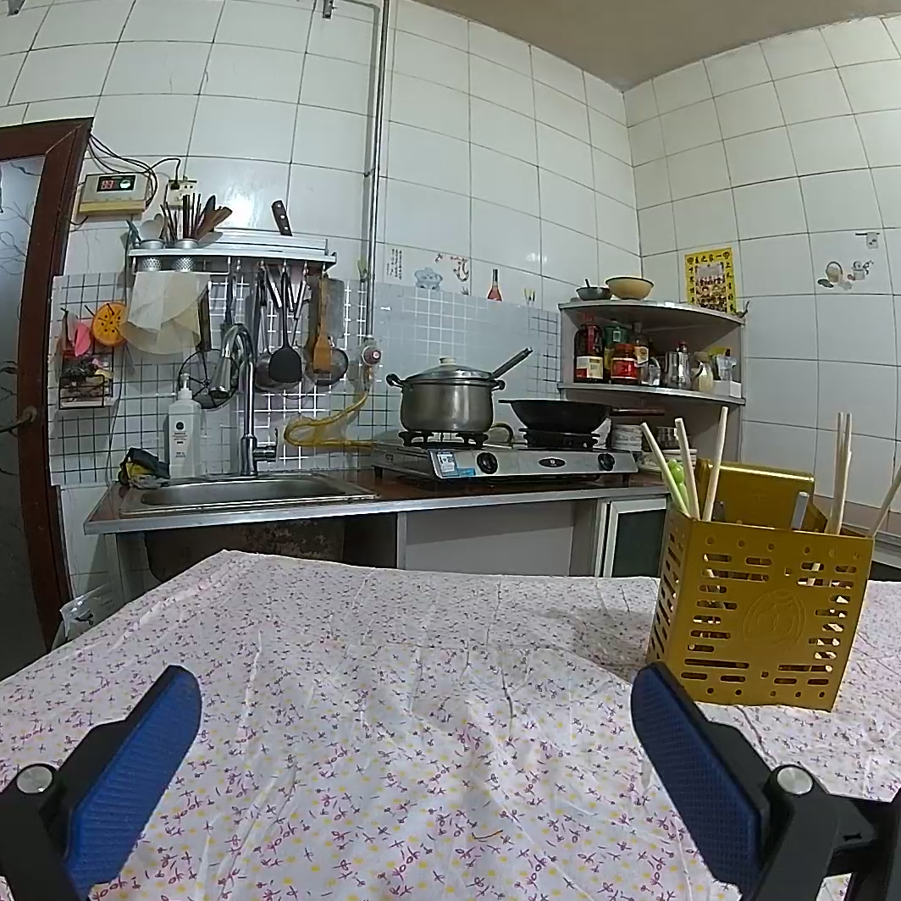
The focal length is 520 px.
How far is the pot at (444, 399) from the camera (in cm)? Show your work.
Real span: about 17.4 cm
Opposite edges: (459, 366), (467, 433)
Span in the image = sqrt((467 - 459)^2 + (433 - 366)^2) = 67 px
Depth = focal length * real span / span in the image = 520 * 17.4 / 67 = 135.0 cm
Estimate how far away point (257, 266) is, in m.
1.290
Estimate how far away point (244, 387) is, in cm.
130.7
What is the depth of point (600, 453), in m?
1.433
